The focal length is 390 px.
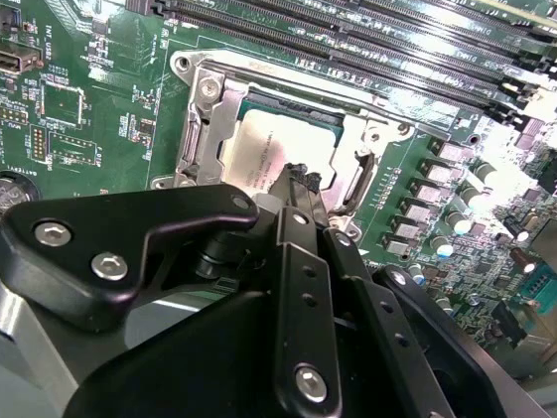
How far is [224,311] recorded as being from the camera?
8.0cm

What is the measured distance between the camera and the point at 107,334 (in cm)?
7.1

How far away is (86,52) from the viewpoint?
5.84 inches

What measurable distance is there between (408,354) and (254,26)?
0.395 ft

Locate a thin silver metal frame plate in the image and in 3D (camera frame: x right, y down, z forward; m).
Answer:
(199, 139), at (-0.033, -0.029, 0.162)

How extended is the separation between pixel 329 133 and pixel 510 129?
7.9 centimetres

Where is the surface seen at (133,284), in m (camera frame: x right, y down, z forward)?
(-0.026, 0.014, 0.070)

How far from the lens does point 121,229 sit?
0.265ft

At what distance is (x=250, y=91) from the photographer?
155mm

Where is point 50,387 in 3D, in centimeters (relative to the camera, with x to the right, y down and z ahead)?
(-3.9, 3.1, 6.5)

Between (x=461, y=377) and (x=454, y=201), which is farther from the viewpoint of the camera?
(x=454, y=201)

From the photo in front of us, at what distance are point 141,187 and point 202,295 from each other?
0.220ft

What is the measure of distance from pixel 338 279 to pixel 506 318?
160 mm

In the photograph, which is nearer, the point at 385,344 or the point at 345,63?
the point at 385,344

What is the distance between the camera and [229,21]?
0.142m

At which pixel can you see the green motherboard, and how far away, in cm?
[99,128], 16.4 cm

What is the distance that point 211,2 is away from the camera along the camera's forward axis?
139 mm

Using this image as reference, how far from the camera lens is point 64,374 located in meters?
0.062

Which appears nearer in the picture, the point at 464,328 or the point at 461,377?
the point at 461,377
